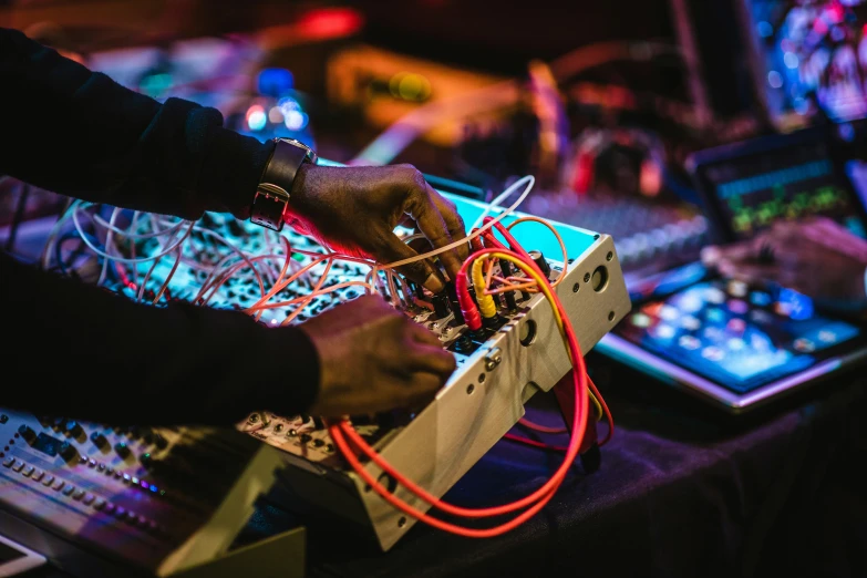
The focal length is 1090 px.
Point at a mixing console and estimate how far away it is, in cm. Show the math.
Position in the image: (631, 226)
Endpoints: (527, 199), (706, 241)
Size in the image = sqrt((706 - 527)^2 + (241 - 199)^2) = 184 px
Actual size: about 21.1 cm
Distance = focal length * actual size / size in the image = 1090 * 21.1 / 184 = 125.0 cm
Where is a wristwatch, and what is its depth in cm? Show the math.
Position in the image: (279, 182)
Endpoints: (261, 225), (296, 141)
Size in the image = sqrt((296 - 261)^2 + (225 - 141)^2) = 91 px
Actual size: about 6.9 cm
Distance = focal length * actual size / size in the image = 1090 * 6.9 / 91 = 82.6 cm
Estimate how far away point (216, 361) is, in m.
0.660
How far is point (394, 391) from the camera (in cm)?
69.9
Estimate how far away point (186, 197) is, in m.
0.848
